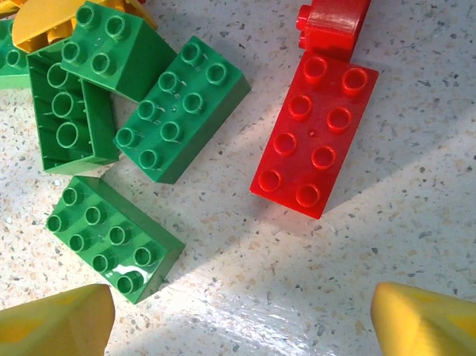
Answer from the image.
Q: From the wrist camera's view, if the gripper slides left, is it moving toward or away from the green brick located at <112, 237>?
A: toward
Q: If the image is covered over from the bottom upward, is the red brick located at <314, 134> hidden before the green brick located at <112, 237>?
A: no
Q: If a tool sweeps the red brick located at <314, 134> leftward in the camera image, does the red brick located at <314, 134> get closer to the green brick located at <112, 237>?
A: yes
